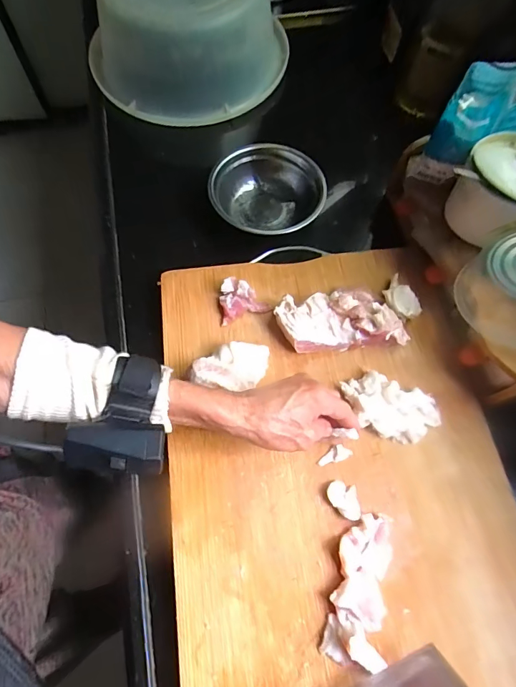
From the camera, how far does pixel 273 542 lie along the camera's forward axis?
39.4 centimetres

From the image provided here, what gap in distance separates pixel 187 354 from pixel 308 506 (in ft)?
0.665

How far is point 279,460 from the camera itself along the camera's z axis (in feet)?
1.383

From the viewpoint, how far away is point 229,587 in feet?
1.244

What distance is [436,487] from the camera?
1.378 feet

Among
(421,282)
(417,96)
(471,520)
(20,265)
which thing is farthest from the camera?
(20,265)

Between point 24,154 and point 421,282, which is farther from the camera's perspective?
point 24,154

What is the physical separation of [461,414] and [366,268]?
0.642ft

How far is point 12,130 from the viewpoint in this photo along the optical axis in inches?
62.41

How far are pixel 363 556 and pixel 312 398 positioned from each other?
0.158 metres

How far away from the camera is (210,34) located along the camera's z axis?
55.9cm

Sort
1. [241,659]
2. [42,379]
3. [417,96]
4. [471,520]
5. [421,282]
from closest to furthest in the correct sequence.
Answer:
[42,379] < [241,659] < [471,520] < [421,282] < [417,96]

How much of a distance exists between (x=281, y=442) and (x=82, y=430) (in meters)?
0.156

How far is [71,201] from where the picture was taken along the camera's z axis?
1666 mm

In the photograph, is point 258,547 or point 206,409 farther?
point 258,547

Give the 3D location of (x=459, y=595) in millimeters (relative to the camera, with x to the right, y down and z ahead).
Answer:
(180, 227, 386)

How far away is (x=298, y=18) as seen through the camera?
76.6 centimetres

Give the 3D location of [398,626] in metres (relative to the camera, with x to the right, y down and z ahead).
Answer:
(0.121, 0.245, 0.371)

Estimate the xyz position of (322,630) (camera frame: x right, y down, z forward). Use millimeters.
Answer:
(55, 248, 367)

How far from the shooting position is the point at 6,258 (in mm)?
1817

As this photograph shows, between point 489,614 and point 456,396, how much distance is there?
199mm

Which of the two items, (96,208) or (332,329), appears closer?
(332,329)

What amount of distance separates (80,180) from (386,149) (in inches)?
49.08
